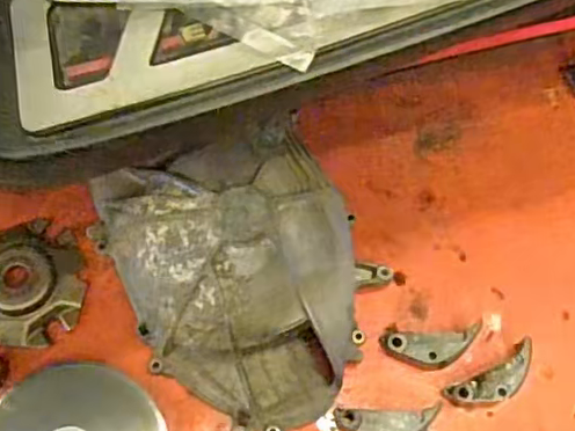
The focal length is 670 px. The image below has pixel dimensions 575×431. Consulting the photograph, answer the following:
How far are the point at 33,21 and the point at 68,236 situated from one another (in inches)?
14.00

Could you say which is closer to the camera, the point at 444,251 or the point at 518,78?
the point at 444,251

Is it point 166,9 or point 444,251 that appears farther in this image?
point 444,251

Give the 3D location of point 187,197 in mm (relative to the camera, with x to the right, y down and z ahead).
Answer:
(-87, -16, 580)

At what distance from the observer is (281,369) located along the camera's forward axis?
59.3 cm

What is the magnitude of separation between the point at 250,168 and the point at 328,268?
0.110 meters

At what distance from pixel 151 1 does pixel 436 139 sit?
0.459 m

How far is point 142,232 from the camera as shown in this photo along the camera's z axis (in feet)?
1.913

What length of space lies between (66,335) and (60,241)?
91mm

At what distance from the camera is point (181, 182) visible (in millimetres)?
591

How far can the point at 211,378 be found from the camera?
0.582 m

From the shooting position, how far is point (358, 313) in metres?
0.637

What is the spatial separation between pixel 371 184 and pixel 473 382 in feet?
0.708

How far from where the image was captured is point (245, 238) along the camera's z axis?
0.557m

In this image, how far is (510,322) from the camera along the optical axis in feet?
2.101

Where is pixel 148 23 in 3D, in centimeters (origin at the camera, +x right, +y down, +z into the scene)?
(-6.6, -9.2, 32.0)

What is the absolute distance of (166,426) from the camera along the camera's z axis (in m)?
0.577

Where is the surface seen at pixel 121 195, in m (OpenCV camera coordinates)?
(-0.156, -0.019, 0.625)

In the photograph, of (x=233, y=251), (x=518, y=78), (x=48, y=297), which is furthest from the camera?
(x=518, y=78)

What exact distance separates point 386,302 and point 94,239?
28.6cm

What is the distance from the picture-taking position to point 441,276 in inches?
26.06

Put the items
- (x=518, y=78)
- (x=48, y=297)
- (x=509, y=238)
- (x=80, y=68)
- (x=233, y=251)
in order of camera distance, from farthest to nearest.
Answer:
(x=518, y=78)
(x=509, y=238)
(x=48, y=297)
(x=233, y=251)
(x=80, y=68)

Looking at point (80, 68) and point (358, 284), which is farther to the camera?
point (358, 284)
